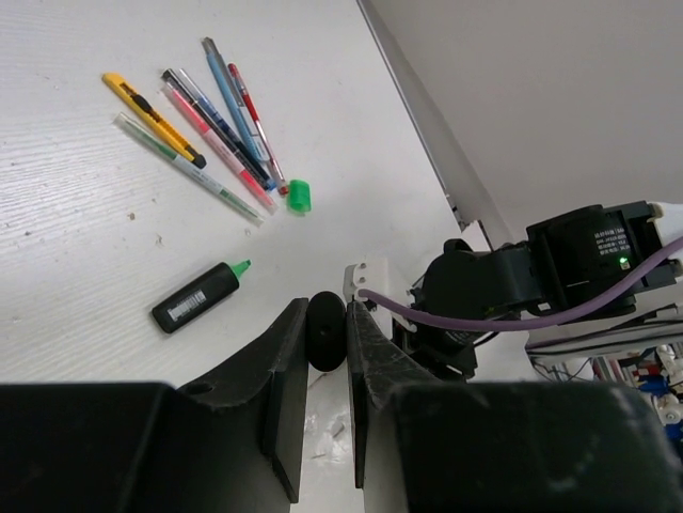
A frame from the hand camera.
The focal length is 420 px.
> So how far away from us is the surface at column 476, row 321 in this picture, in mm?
Approximately 296 mm.
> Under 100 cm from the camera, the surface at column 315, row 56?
Yep.
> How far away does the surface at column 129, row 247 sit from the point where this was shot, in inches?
Approximately 12.4 in.
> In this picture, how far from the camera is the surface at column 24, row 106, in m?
Approximately 0.288 m.
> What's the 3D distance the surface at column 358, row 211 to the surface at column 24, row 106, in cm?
Approximately 36.2 cm.
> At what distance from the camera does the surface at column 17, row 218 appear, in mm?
Approximately 267 mm.
